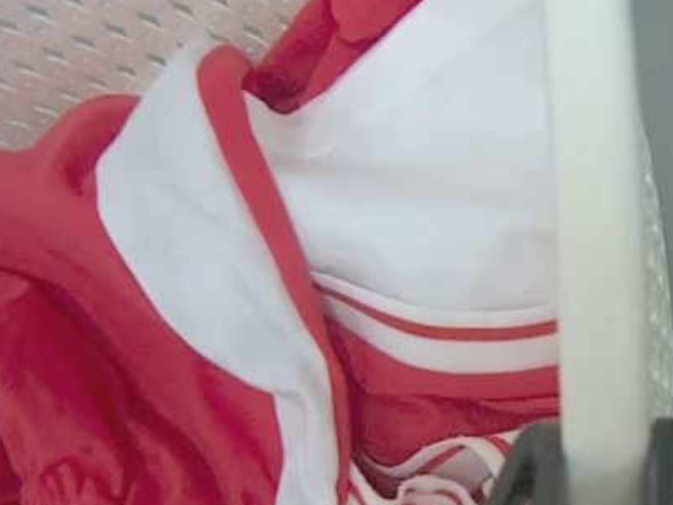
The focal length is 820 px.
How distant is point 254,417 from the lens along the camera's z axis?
0.236m

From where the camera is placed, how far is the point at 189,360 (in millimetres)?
244

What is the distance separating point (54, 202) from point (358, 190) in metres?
0.087

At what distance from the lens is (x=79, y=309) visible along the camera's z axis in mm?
259

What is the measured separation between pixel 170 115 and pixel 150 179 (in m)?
0.017

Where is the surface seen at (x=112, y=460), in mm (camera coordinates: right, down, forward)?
(-60, 58, 243)

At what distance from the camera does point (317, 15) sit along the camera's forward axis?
0.774 feet

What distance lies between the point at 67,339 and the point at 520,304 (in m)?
0.133

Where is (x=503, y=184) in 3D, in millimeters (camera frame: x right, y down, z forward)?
(40, -17, 197)

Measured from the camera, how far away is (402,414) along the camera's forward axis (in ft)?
0.728

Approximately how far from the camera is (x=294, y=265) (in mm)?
215

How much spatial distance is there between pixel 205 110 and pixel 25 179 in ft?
0.206

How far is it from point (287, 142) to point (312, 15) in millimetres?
35

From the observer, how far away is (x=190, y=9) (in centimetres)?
25.0

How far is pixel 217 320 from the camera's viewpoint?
22.3 cm

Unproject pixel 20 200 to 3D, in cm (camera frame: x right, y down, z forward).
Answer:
(-8.3, -1.2, 25.7)

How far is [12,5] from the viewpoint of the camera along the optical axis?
0.260 m

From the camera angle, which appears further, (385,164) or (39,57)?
(39,57)
